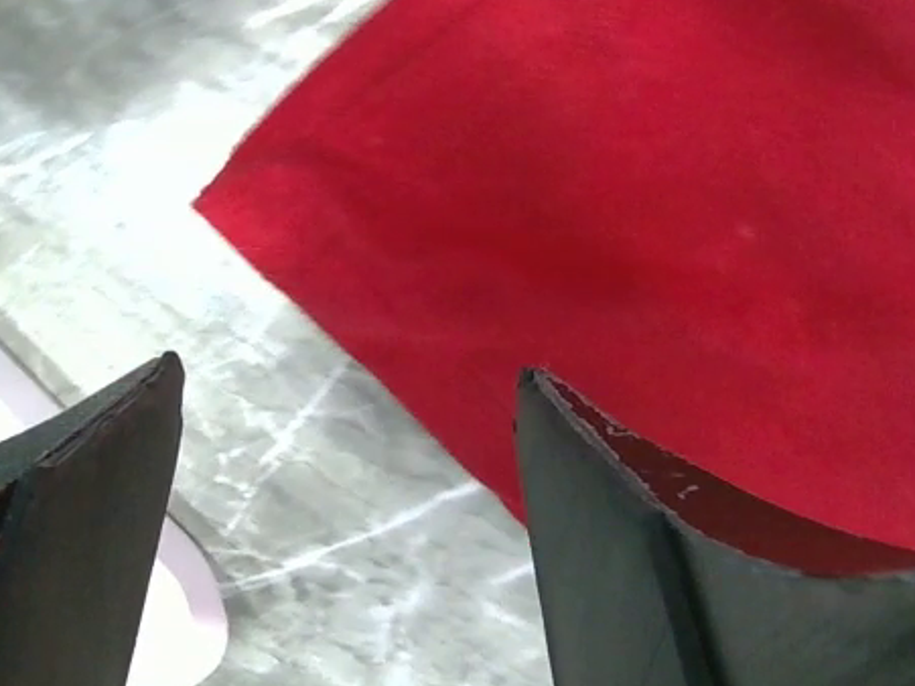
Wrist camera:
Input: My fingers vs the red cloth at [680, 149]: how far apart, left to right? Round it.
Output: Right 7 cm
